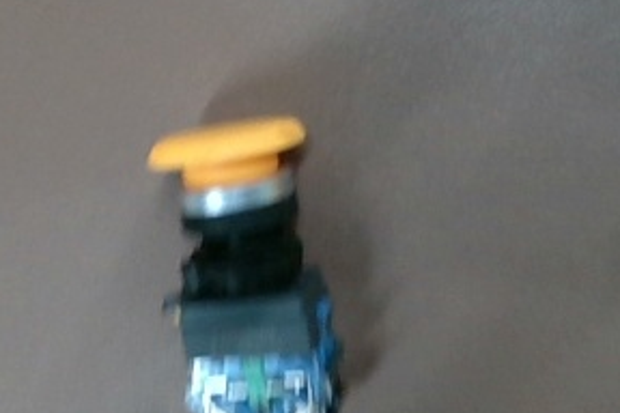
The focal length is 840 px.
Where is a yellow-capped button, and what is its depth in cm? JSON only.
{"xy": [235, 153], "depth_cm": 19.5}
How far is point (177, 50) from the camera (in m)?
0.221
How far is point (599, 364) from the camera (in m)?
0.211
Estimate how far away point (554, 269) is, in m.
0.210
